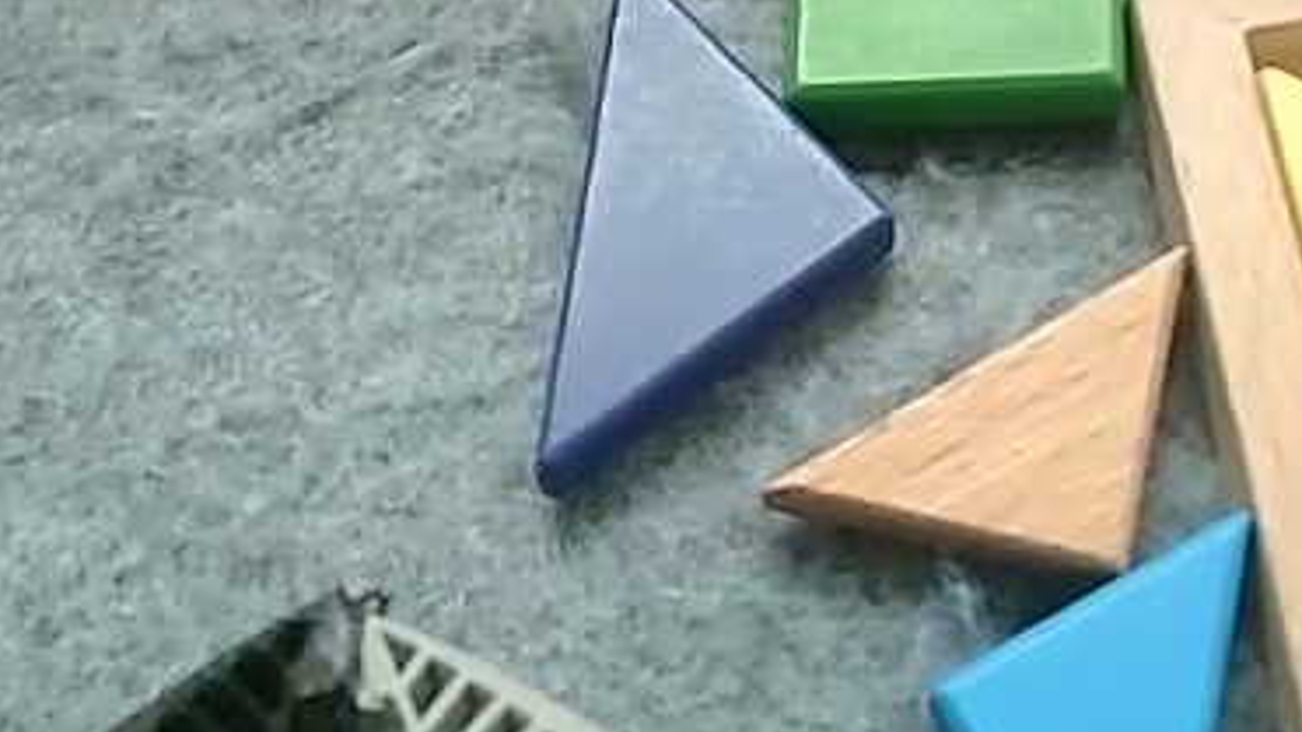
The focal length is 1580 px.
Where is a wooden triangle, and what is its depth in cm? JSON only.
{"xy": [1016, 460], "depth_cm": 15.1}
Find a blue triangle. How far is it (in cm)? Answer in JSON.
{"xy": [719, 225], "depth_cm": 16.8}
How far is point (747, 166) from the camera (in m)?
0.169
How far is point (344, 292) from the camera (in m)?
0.188
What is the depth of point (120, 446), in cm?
18.8
